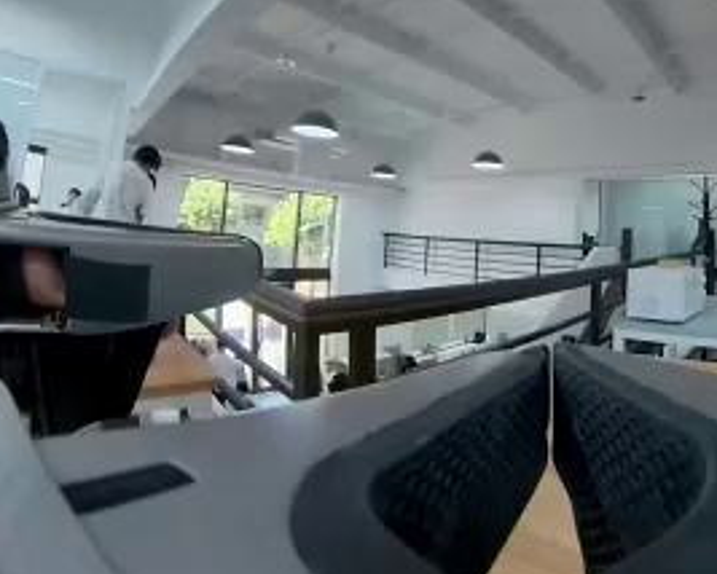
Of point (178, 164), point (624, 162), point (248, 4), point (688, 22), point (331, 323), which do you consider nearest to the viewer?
point (331, 323)

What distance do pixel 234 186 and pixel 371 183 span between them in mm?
2633

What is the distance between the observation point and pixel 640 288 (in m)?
1.617

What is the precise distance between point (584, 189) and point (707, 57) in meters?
2.966

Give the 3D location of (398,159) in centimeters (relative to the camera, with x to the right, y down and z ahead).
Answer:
(72.6, -259.5, 839.3)

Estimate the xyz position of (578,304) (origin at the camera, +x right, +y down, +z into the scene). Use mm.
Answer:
(2245, 295, 3976)

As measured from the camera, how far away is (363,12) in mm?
3812

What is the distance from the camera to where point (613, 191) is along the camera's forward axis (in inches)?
217.15

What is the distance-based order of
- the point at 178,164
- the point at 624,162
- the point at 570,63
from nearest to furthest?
the point at 570,63 → the point at 624,162 → the point at 178,164

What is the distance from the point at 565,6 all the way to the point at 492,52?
1479 mm

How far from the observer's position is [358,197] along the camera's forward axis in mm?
8569

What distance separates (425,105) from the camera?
6.413m

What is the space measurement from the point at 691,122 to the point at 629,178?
1.329m

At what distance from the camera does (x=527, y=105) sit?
5869mm

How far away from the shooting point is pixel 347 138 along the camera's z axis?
7.980 m

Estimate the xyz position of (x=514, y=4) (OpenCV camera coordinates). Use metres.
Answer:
(1.386, -2.900, 3.322)

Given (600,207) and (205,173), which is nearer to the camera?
(600,207)

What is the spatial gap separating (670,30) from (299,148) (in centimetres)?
662.6

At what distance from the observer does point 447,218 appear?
793.6cm

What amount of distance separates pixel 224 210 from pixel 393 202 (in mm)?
3308

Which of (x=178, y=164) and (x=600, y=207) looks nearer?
(x=600, y=207)

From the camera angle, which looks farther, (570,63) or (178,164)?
(178,164)

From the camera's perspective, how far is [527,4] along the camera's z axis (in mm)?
3243
